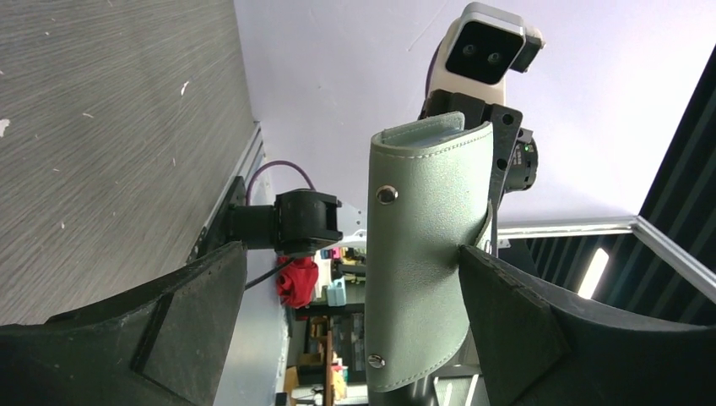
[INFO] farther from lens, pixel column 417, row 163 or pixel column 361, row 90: pixel column 361, row 90
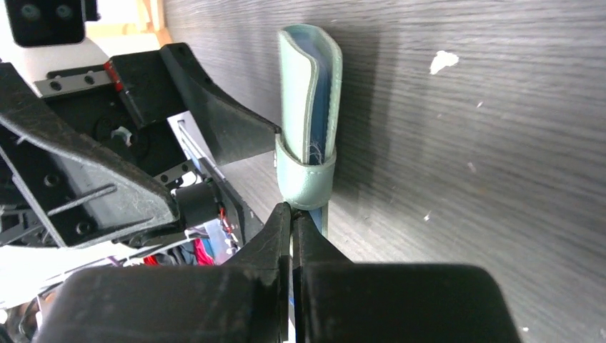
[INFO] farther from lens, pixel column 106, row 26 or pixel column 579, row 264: pixel column 106, row 26
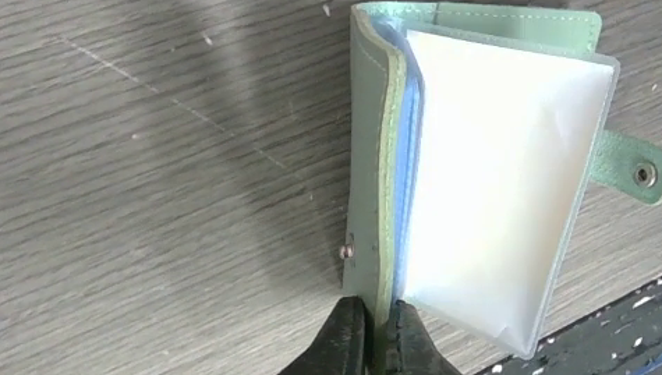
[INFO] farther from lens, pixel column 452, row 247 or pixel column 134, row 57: pixel column 452, row 247
